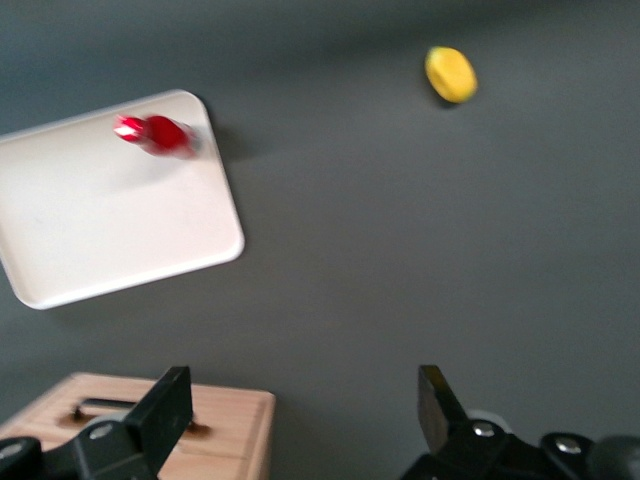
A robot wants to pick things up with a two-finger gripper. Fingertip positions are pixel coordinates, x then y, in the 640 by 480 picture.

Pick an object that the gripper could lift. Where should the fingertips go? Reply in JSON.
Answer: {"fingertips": [[135, 101], [152, 164]]}

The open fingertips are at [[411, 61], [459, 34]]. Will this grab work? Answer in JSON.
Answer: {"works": false, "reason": "slips"}

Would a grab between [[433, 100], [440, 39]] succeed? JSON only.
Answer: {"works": false, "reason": "slips"}

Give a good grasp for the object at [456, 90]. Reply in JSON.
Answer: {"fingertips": [[426, 88], [470, 63]]}

